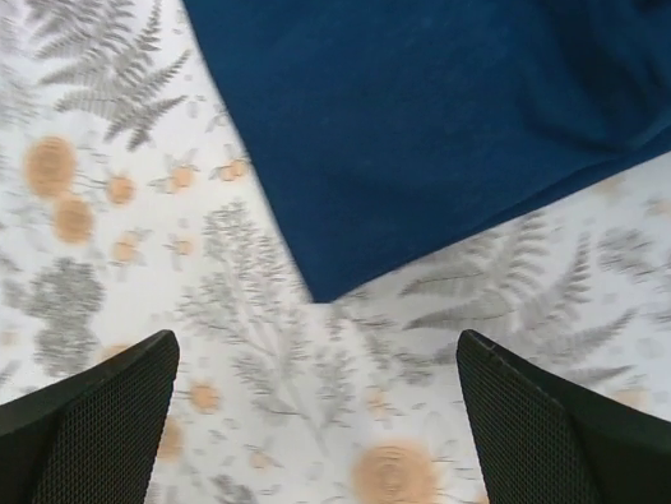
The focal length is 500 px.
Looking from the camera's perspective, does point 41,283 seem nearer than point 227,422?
No

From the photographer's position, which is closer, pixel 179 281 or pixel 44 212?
pixel 179 281

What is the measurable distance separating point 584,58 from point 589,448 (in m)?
0.220

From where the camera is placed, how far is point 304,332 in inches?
11.02

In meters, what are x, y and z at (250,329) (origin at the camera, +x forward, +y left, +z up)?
(0.287, 0.049, -0.045)

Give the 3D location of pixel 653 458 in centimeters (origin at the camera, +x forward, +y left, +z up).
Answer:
(6.2, -4.0, -2.6)

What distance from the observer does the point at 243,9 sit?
11.61 inches

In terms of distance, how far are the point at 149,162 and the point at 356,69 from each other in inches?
5.42

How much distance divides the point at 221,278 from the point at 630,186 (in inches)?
8.73

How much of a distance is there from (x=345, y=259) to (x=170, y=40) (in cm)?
17.6

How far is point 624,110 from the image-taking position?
0.775 feet

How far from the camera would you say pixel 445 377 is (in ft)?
0.860

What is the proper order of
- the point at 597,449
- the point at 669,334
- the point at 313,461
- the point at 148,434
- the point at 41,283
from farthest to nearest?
the point at 41,283 → the point at 313,461 → the point at 669,334 → the point at 148,434 → the point at 597,449

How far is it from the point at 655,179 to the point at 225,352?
9.57 inches

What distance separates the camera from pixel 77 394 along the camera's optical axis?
0.302 feet

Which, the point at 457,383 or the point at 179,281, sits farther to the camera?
the point at 179,281

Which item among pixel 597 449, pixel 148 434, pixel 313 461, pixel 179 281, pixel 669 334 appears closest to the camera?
pixel 597 449

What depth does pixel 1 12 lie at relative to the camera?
1.121 feet

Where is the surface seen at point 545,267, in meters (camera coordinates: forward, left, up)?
(0.256, -0.106, -0.008)

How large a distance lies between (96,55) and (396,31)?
194 mm

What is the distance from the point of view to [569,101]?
0.802ft

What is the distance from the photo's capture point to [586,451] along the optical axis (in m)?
0.077

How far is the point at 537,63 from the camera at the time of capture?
0.249m
